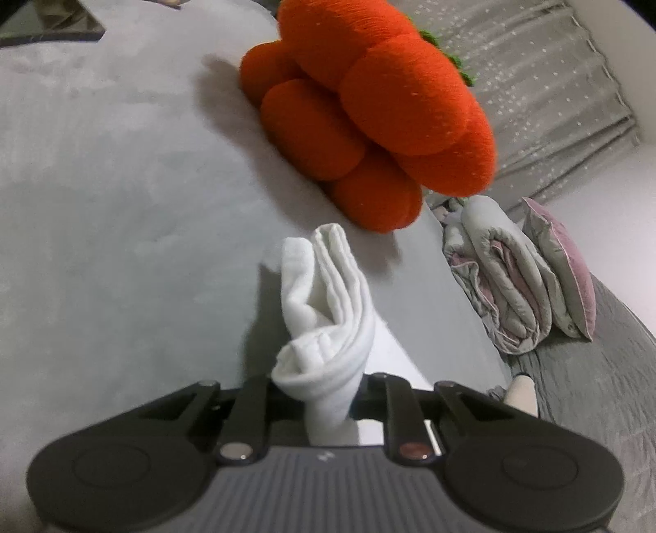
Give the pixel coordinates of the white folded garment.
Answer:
(329, 312)

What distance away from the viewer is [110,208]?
12.3 cm

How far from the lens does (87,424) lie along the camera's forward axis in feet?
0.251

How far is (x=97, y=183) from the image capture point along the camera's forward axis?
12.1cm

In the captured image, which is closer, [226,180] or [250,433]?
[250,433]

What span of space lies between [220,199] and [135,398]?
0.479 ft

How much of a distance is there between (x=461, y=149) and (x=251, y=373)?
0.276m

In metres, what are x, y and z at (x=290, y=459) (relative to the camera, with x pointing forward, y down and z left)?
(0.062, 0.039, 0.008)

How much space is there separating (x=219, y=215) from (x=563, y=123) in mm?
2586

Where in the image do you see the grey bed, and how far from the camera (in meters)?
[123,245], 0.123 meters

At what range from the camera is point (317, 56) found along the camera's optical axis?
224 mm

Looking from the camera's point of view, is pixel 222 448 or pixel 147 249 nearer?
pixel 222 448

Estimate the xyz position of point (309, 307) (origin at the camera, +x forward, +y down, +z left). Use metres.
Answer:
(0.158, 0.010, 0.008)

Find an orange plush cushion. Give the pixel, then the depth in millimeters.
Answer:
(369, 110), 244 millimeters

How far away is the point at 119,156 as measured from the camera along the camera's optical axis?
138 mm

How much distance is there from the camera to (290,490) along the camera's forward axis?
2.05 inches

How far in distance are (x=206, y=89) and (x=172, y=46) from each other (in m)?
0.092

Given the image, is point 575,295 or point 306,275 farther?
point 575,295

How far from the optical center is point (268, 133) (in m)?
0.318

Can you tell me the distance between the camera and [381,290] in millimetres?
354
